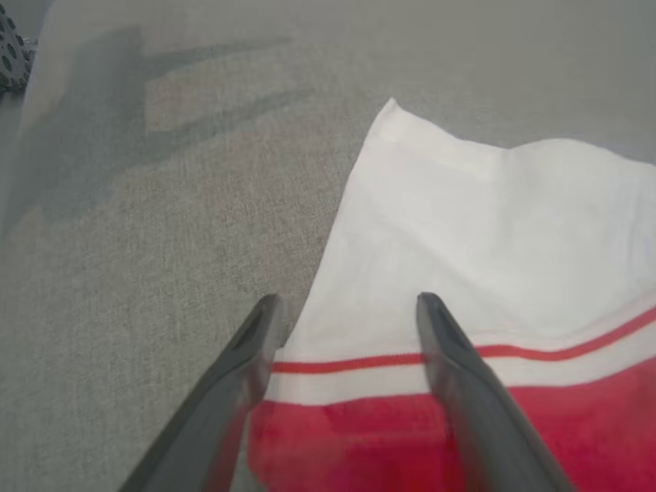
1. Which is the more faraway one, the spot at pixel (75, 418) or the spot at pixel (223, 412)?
the spot at pixel (75, 418)
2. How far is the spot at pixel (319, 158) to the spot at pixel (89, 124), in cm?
13.7 cm
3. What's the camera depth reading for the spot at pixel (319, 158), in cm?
16.3 cm
